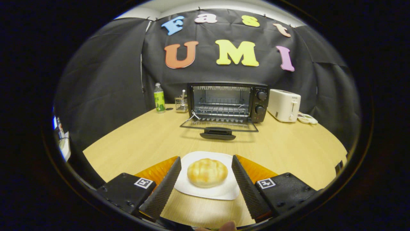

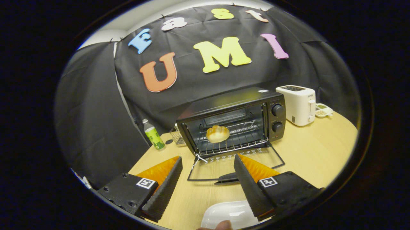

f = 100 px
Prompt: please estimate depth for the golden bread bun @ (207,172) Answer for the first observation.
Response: 15.2 cm.

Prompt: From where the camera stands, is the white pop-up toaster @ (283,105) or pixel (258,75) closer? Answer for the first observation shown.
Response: The white pop-up toaster @ (283,105).

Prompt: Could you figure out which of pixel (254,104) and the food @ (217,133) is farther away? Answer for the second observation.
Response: The food @ (217,133).

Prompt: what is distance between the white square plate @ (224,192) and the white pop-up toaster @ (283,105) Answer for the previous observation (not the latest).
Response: 46.7 cm.

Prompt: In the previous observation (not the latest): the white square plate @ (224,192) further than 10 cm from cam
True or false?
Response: True.

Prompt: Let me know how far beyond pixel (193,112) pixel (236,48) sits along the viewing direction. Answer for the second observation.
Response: 23.6 cm.

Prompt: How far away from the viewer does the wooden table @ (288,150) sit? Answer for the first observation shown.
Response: 22.7 cm.

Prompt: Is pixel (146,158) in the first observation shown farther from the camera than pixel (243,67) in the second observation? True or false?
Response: False.

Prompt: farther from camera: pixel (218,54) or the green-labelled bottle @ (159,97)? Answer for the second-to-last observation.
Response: Pixel (218,54).

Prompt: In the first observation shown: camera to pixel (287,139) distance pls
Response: 28.5 cm.

